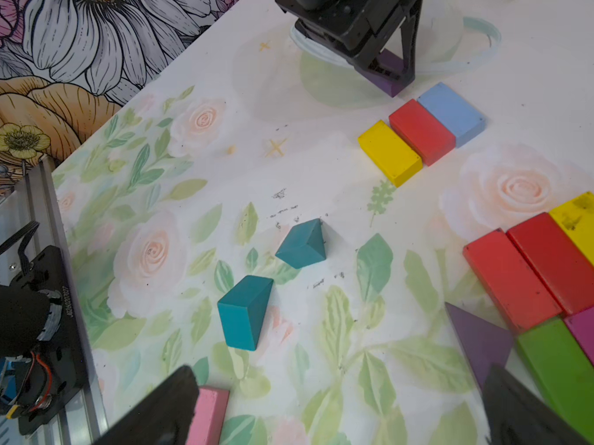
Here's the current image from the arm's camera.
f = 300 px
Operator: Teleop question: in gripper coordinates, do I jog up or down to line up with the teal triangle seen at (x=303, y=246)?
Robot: To aim directly at the teal triangle seen at (x=303, y=246), the end effector must shift, in its own frame, down.
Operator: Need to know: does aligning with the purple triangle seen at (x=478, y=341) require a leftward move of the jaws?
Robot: no
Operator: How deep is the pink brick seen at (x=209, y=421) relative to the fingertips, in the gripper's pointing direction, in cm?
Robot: Approximately 6.8 cm.
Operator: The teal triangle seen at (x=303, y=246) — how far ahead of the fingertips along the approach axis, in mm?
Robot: I'd say 139 mm.
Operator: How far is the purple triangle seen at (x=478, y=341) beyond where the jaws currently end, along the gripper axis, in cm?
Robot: 6.2 cm or so.
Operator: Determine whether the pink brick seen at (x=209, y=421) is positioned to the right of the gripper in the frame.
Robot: no
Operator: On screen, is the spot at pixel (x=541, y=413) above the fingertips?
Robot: No.
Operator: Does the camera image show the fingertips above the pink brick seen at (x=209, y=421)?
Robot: Yes.
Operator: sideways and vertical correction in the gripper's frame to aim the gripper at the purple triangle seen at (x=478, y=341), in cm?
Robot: It's 8.2 cm to the right and 5.6 cm down in the gripper's frame.
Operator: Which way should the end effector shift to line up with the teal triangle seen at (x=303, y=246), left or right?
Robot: Going by the photo, left.
